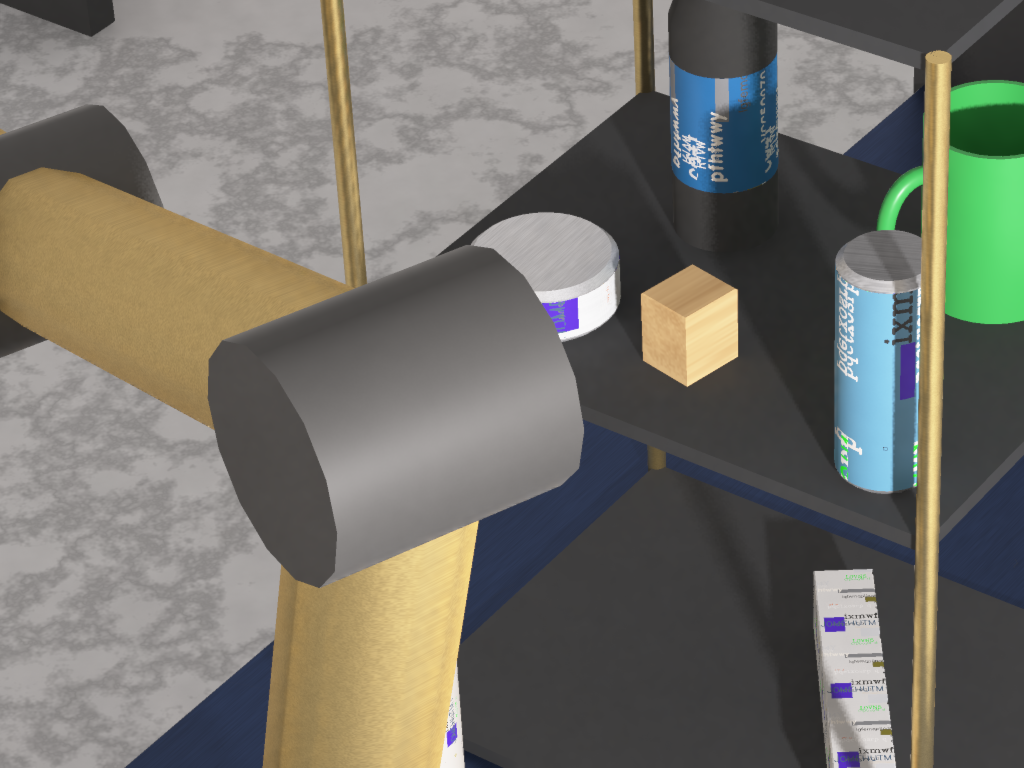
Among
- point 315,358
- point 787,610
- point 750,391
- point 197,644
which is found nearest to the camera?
point 315,358

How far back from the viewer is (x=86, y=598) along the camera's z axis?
3577 millimetres

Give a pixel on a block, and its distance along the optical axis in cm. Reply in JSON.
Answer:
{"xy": [689, 325], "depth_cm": 199.7}

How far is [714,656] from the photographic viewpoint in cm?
227.9

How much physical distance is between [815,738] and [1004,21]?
0.724 m

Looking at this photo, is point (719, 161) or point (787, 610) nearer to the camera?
point (719, 161)

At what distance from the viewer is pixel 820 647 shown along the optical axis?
221.9 cm

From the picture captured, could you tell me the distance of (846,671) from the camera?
2195 millimetres

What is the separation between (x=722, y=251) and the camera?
6.958 ft

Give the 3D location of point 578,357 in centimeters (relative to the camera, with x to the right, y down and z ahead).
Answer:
(3.6, -1.4, 204.7)

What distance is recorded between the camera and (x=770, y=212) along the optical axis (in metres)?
2.120

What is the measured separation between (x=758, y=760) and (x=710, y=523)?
0.224 m

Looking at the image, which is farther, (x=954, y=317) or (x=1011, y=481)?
(x=1011, y=481)

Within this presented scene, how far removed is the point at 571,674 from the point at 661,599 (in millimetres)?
88

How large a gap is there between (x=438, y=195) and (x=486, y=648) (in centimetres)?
185.0

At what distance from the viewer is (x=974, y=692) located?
2241 millimetres

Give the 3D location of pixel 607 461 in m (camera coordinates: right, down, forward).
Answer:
(0.062, 0.051, 2.455)

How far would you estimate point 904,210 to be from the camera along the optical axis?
214.6 centimetres
